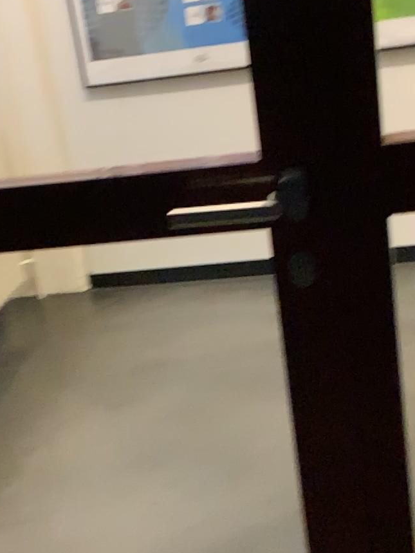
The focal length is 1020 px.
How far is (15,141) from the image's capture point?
4.13 m

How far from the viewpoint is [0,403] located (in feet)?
11.1

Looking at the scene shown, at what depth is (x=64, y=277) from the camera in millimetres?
4406

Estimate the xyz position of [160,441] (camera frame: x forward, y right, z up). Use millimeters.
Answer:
(2978, -137, -482)

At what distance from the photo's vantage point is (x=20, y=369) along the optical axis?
3594 mm

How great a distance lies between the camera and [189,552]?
2.42 metres

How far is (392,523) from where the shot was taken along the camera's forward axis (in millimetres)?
1442

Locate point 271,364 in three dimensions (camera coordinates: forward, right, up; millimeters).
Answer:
(3386, 212, -291)

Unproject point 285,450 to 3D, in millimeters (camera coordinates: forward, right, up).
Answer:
(2796, 215, -479)

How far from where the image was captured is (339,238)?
1.30 metres

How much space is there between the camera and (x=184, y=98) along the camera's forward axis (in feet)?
13.1

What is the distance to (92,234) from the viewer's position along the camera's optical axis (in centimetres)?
135
